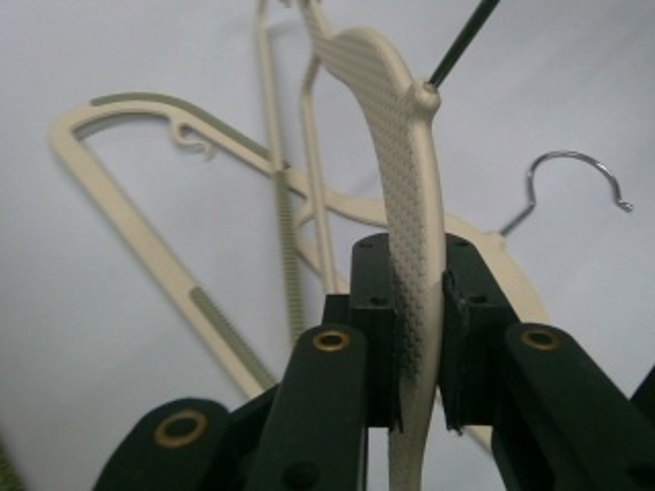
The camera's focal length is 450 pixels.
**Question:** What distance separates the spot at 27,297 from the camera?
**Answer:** 8.4 in

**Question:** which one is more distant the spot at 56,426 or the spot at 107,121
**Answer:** The spot at 107,121

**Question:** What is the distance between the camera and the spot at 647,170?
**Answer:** 8.9 in

